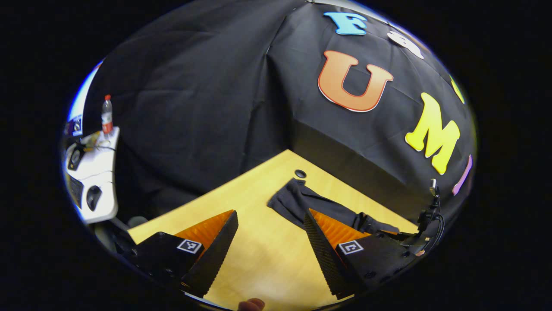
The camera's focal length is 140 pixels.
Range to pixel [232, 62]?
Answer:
Looks like 17.7 inches.
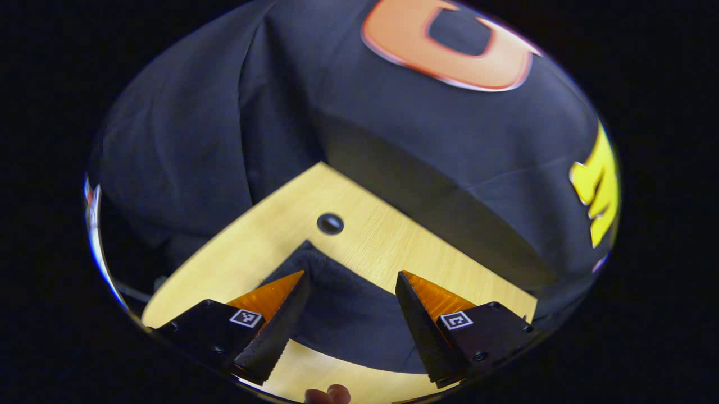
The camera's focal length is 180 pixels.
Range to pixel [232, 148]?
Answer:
Looks like 14.8 inches.
